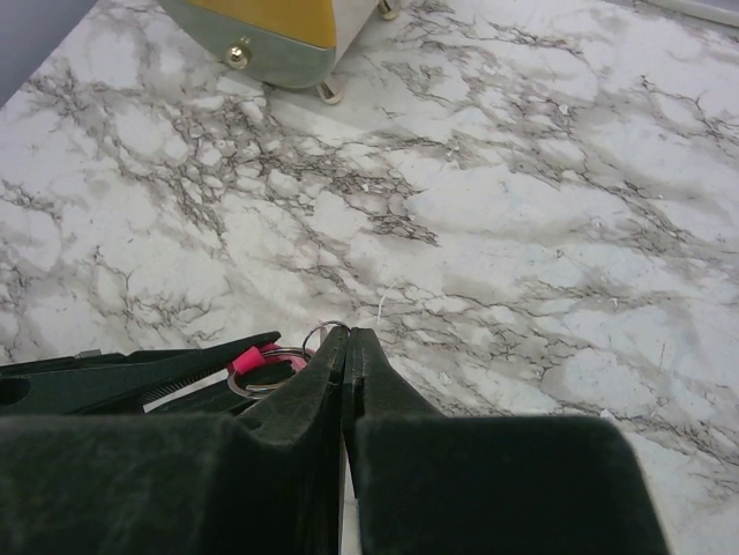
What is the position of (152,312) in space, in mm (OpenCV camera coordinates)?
(-204, 31, 423)

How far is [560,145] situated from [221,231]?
0.33 meters

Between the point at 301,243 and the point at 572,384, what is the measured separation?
0.852 ft

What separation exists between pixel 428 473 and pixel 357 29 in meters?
0.45

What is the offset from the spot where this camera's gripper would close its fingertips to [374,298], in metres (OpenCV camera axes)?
(0.009, -0.002, 0.248)

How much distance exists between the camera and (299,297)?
1.336 feet

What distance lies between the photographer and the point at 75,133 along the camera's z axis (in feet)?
1.68

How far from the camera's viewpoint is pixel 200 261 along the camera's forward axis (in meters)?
0.43

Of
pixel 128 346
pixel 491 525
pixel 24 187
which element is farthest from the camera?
pixel 24 187

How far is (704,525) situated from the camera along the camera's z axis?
0.31 metres

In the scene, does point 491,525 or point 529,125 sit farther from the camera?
point 529,125

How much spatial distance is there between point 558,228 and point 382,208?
15.7 cm

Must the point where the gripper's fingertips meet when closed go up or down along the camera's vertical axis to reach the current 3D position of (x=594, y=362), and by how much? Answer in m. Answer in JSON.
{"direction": "down", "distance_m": 0.047}

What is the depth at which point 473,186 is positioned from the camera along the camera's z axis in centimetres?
42.0

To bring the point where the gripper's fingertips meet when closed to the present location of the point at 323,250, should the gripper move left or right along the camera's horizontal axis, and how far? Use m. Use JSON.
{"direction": "left", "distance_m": 0.037}

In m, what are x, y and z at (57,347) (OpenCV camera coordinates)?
(-0.297, 0.064, 0.424)

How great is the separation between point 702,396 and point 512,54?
359mm

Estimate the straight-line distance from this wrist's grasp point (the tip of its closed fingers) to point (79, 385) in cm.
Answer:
8.6

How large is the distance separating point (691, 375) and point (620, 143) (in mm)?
211

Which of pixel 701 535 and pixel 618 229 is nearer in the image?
pixel 701 535

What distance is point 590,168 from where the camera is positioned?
0.41m

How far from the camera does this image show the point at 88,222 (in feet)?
1.53

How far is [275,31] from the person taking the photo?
1.277 feet

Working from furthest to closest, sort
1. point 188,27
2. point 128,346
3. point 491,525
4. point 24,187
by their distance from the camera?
1. point 24,187
2. point 188,27
3. point 128,346
4. point 491,525

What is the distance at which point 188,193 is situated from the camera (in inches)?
18.19

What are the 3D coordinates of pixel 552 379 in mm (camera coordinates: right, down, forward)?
(142, 78, 355)

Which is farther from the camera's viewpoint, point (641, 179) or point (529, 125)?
point (529, 125)
